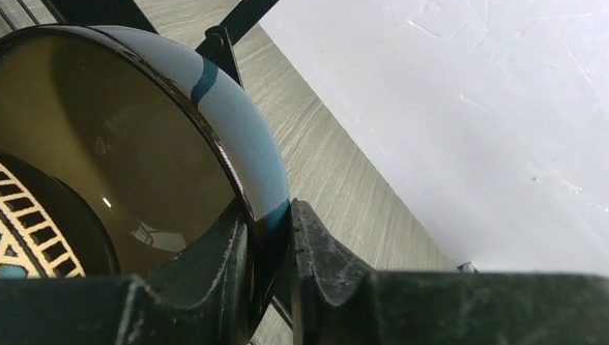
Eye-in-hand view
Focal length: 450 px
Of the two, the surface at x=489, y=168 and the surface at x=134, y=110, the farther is the surface at x=489, y=168.
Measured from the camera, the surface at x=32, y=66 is 13.3 cm away.
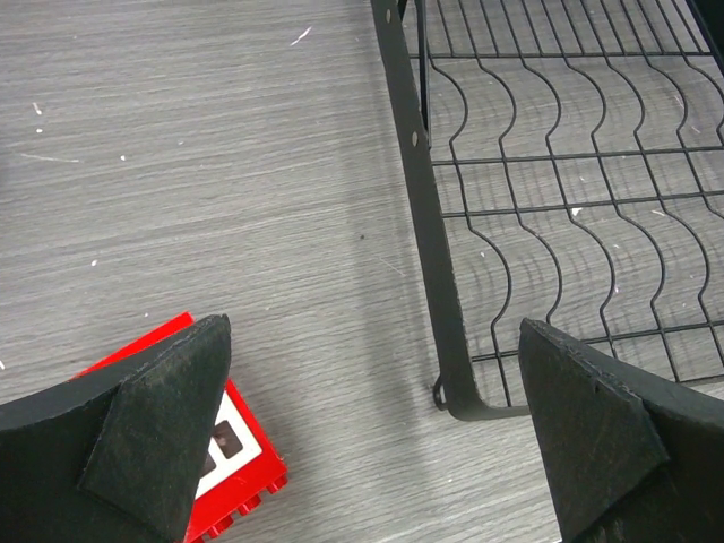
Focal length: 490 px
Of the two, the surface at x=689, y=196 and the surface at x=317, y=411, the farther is the surface at x=689, y=196.
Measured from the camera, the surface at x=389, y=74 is 31.6 cm away.
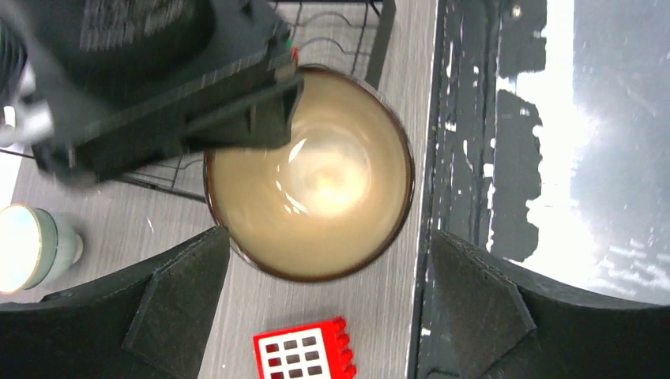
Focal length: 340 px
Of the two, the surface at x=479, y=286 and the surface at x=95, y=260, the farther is the surface at x=95, y=260.
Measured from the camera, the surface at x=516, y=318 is 7.8 cm away.
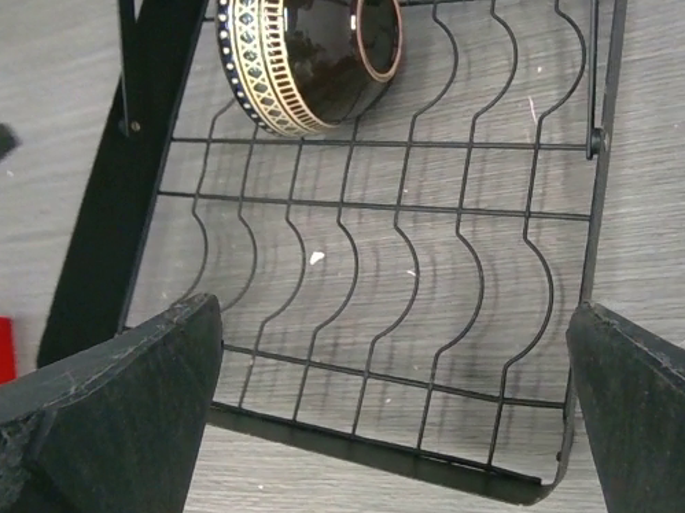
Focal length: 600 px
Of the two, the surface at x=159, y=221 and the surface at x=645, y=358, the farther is the surface at x=159, y=221.
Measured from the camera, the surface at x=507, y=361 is 29.8 cm away.
